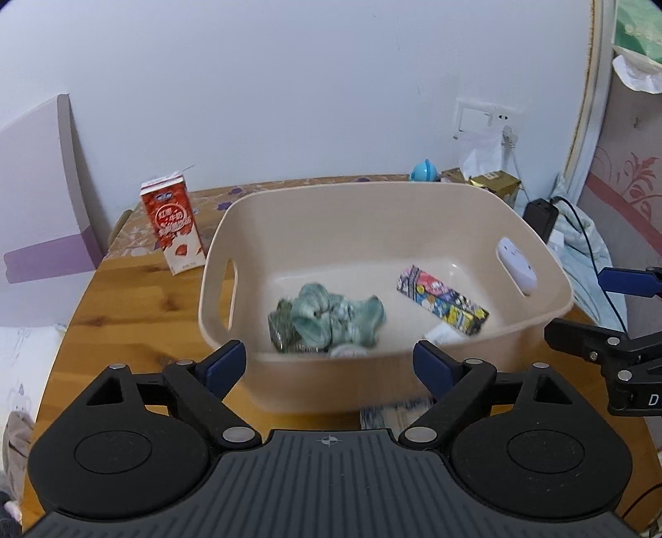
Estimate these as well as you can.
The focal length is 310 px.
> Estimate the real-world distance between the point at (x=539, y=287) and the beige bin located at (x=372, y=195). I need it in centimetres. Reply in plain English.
The actual distance between the point at (x=539, y=287) and the beige bin located at (x=372, y=195) is close to 19.8 centimetres.
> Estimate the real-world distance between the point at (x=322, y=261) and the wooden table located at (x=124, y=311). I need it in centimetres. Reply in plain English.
The actual distance between the point at (x=322, y=261) and the wooden table located at (x=124, y=311) is close to 26.9 centimetres.
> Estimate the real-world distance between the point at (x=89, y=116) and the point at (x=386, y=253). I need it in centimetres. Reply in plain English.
The actual distance between the point at (x=89, y=116) and the point at (x=386, y=253) is close to 61.3 centimetres.
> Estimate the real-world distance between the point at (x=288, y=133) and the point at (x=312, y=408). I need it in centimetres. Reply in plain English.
The actual distance between the point at (x=288, y=133) and the point at (x=312, y=408) is close to 47.4 centimetres.
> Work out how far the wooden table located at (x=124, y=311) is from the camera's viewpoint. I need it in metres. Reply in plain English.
Along the camera's viewing axis, the wooden table located at (x=124, y=311) is 0.337 metres out.
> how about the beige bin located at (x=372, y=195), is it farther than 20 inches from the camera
Nope
